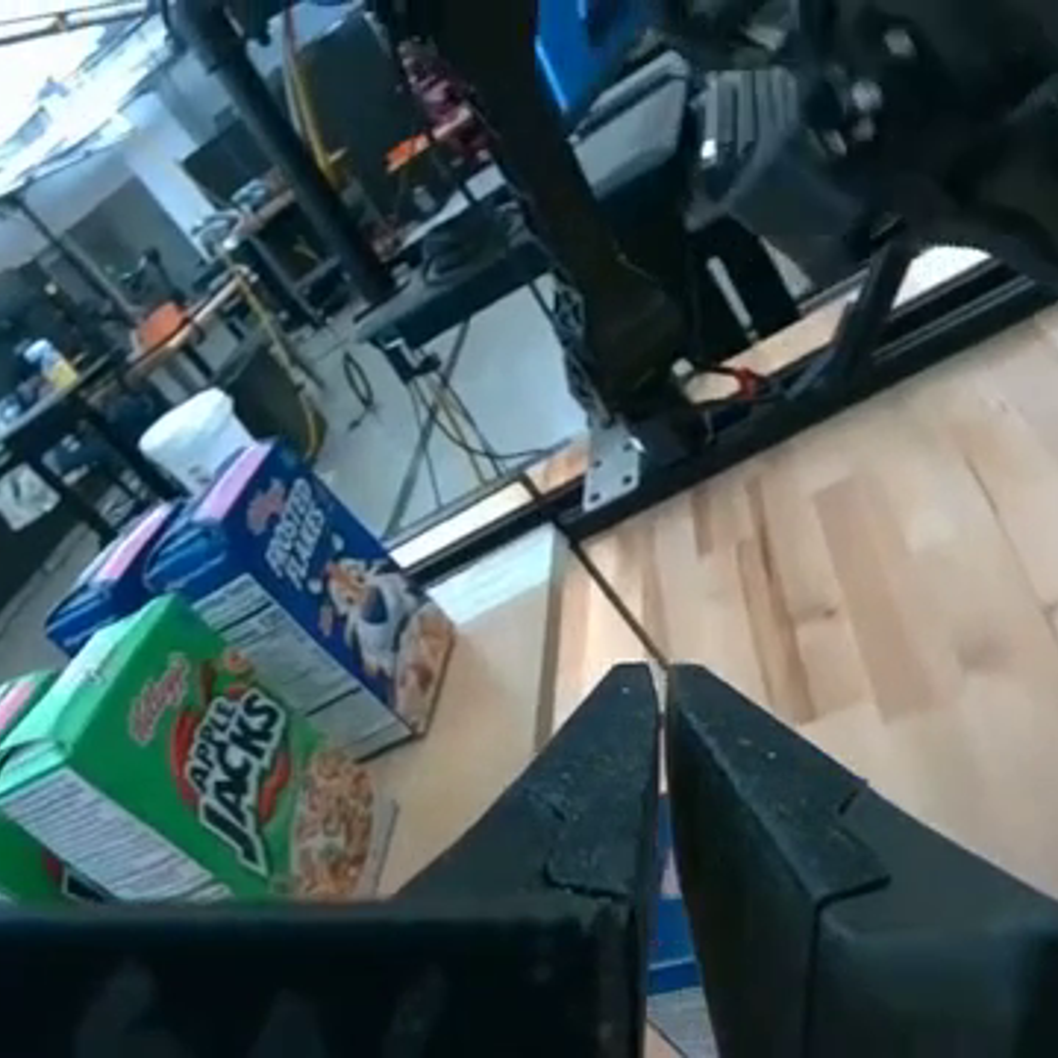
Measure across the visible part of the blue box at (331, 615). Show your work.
Physical size ≈ 12.7 cm
Endpoints: (198, 497), (433, 706)
Size in pixels = √((433 − 198)² + (706 − 497)²) = 314 px
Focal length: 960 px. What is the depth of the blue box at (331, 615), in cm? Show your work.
Depth = focal length × physical size ÷ size in pixels = 960 × 12.7 ÷ 314 = 38.8 cm
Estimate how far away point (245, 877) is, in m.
0.290
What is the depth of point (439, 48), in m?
0.521
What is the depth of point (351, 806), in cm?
34.4
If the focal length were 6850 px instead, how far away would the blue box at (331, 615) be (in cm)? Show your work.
Depth = focal length × physical size ÷ size in pixels = 6850 × 12.7 ÷ 314 = 277.1 cm
